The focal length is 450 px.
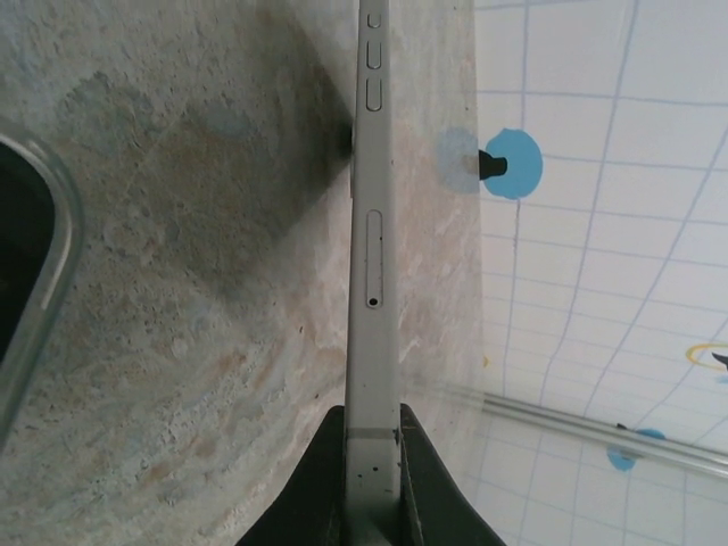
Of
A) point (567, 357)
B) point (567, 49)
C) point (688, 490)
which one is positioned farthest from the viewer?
point (688, 490)

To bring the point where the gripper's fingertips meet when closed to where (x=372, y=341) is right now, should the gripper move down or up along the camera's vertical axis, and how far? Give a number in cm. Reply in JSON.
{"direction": "up", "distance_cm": 2.1}

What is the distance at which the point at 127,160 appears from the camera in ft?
0.289

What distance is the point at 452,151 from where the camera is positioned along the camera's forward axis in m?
0.324

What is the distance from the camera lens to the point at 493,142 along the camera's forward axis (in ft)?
1.397

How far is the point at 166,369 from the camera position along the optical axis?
10.7 cm

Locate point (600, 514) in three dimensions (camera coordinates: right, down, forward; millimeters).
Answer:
(430, 434, 799)

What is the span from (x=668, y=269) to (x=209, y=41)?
529 mm

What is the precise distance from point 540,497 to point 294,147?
90.6 cm

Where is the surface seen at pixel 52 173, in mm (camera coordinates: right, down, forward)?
(-53, -17, 75)

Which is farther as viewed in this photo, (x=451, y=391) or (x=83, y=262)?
(x=451, y=391)

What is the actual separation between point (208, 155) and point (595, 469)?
0.963 meters

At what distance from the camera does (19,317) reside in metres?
0.070

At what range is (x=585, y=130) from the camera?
382mm

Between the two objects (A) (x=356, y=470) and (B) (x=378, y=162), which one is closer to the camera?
(A) (x=356, y=470)

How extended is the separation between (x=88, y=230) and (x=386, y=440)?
0.218ft

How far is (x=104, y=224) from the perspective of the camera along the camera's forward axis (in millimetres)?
86

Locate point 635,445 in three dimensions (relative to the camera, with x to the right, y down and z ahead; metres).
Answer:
(0.511, 0.319, 0.826)

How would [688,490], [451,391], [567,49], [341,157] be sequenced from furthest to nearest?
[688,490] > [451,391] > [567,49] > [341,157]

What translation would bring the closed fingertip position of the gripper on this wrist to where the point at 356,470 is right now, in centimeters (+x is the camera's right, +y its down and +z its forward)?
(-0.2, -0.2, -2.5)

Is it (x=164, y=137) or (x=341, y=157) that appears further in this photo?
(x=341, y=157)

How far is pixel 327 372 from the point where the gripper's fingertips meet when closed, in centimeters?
9.6

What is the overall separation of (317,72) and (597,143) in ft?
1.090

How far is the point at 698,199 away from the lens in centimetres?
39.9

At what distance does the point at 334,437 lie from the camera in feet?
0.250

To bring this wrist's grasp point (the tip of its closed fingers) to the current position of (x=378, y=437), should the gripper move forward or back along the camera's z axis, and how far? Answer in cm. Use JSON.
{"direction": "back", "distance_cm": 2.2}

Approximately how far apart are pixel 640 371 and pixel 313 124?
0.702 metres
